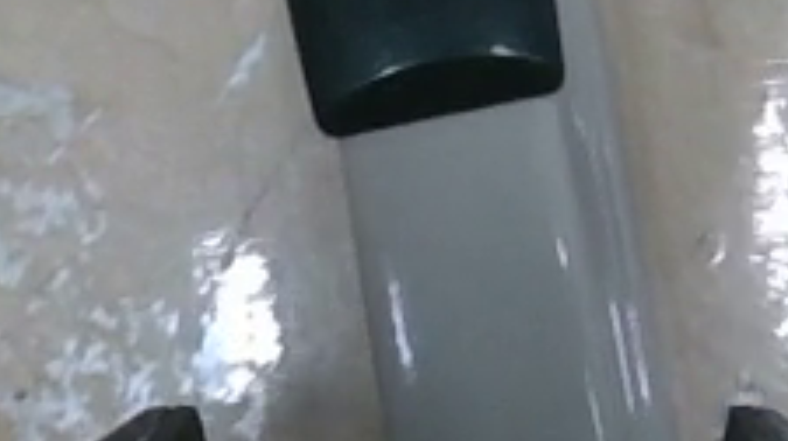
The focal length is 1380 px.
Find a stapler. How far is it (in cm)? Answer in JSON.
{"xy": [499, 428], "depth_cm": 13.4}
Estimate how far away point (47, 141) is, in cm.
19.3
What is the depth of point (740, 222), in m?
0.180
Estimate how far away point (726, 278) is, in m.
0.178
